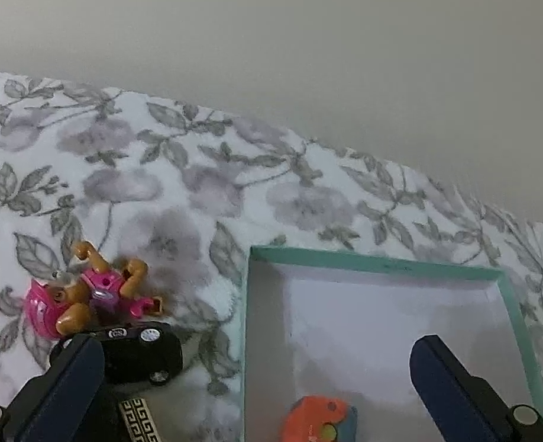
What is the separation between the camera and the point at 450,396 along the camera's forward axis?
7.9 centimetres

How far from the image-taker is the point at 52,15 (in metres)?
0.331

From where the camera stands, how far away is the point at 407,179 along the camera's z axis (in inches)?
14.53

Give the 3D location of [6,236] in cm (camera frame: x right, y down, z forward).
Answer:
(-19.6, 1.0, 21.8)

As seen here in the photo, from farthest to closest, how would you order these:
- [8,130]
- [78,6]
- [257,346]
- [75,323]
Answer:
[78,6]
[8,130]
[257,346]
[75,323]

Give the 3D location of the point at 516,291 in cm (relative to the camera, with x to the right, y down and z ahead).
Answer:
(24.8, 6.8, 30.1)

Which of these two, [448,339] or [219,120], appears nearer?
[448,339]

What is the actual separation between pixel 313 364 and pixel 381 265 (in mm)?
86

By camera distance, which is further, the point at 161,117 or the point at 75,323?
the point at 161,117

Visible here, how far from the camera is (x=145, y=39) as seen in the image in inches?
13.70

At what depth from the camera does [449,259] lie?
307mm

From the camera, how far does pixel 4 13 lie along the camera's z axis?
325mm

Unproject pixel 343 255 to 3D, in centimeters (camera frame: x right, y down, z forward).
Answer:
(4.9, 2.3, 24.2)

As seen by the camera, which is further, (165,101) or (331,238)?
(165,101)

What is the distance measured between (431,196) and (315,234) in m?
0.160

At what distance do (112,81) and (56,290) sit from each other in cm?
30.1

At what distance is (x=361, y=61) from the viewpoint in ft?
1.108

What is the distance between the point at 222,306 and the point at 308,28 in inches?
10.75

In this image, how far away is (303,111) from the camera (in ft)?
1.235

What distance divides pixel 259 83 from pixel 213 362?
283 millimetres

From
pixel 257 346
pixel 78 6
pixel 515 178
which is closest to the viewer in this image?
pixel 257 346

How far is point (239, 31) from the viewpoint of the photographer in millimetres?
335

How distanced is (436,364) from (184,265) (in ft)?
0.607
